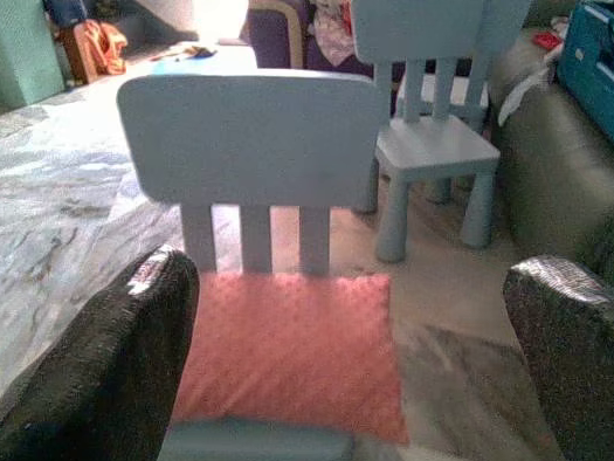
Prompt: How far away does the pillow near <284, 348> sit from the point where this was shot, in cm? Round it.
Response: 60 cm.

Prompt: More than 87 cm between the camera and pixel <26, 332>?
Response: Yes.

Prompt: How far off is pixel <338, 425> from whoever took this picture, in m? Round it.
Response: 0.55 m.

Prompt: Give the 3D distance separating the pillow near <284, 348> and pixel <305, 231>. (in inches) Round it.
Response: 8 in.

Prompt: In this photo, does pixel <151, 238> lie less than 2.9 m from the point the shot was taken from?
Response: Yes.

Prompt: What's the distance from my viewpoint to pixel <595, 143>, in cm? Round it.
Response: 89 cm.

